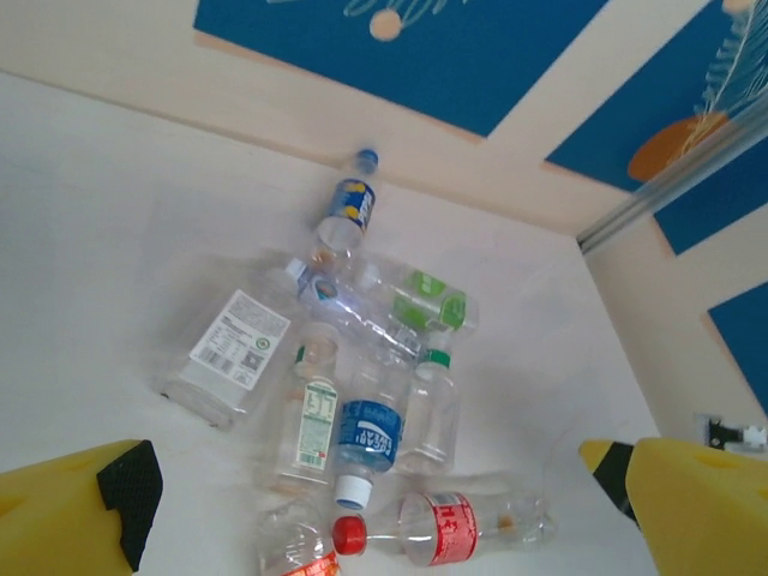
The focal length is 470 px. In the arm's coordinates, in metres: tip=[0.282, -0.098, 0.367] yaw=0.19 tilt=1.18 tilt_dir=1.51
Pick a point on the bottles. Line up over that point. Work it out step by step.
Bottles: at (379, 516)
Where the gripper would land: below the image
Gap right in the image ~ 0.191 m
Gap up in the image ~ 0.073 m
Image right, in the arm's axes = (cos(yaw), sin(yaw)) = (cos(0.19), sin(0.19)) = (0.982, 0.189)
Image up, in the arm's axes = (-sin(yaw), cos(yaw)) = (-0.189, 0.982)
Move = gap right * image right + gap up * image up = 0.191 * (0.982, 0.189) + 0.073 * (-0.189, 0.982) = (0.174, 0.108) m
New position = tip + move = (0.282, -0.098) + (0.174, 0.108) = (0.456, 0.010) m
Distance to move = sqrt(0.174**2 + 0.108**2) = 0.205 m
Lined up already (within 0.02 m)? 0.205 >= 0.02, so no
